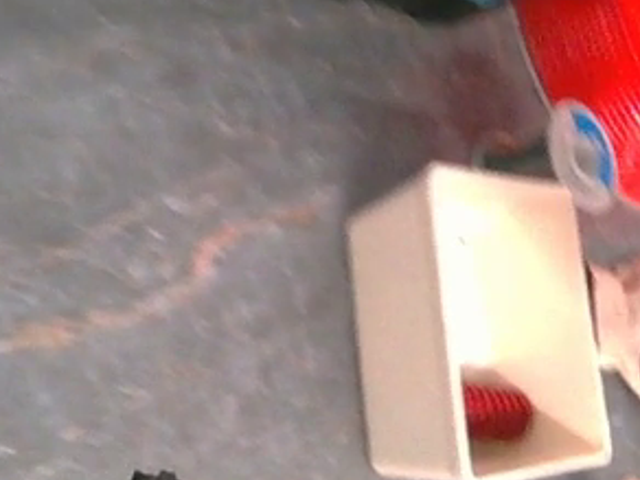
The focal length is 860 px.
The distance between the camera and the shorter red coil seen at 492,410 comes out to forty-four centimetres.
Relative to the camera, the point at 520,224 is deeper than the point at 395,448 by seven centimetres.
The distance separating the white open plastic bin seen at 443,270 and the shorter red coil seen at 492,410 is roughly ten centimetres.
